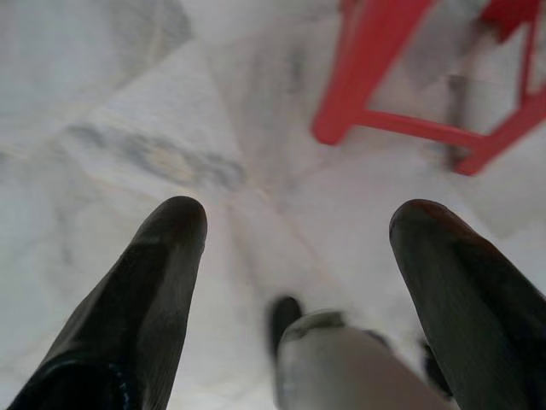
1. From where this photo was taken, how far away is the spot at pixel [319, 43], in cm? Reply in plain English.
I'd estimate 79.4 cm.
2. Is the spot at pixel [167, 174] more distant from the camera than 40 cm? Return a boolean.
True
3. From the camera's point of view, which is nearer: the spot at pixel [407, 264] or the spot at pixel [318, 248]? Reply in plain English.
I'd say the spot at pixel [407, 264].
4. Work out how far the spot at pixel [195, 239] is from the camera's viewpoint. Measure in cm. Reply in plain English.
Roughly 9.3 cm.
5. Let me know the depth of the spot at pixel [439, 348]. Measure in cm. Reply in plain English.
Estimated at 7.7 cm.
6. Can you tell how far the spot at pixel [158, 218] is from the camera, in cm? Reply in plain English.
The camera is 8.7 cm from the spot at pixel [158, 218].
